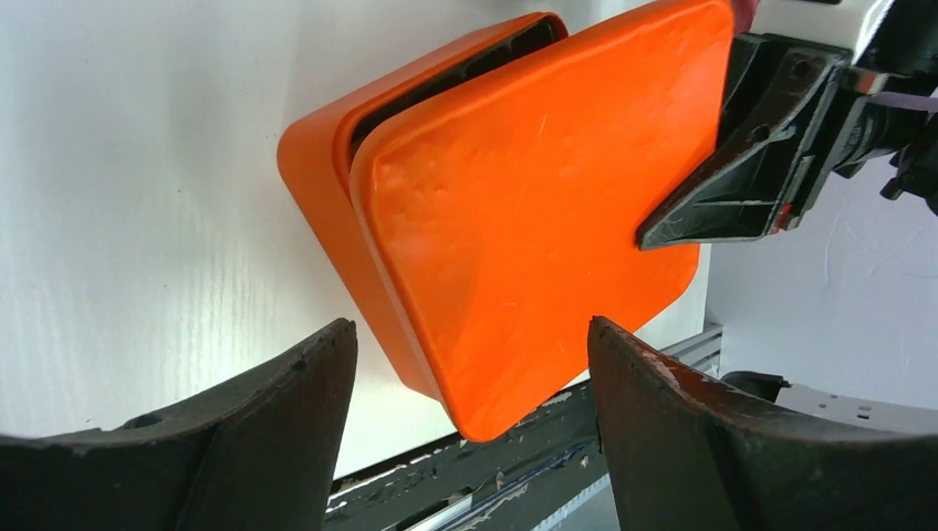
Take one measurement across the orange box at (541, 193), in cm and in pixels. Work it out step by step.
Actual size ≈ 21.1 cm
Edges: (356, 303), (721, 88)
Size in pixels = √((721 − 356)² + (303 − 88)²) = 424 px
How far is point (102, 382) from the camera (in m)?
0.188
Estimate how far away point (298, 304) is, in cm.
24.3
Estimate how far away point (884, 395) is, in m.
0.650
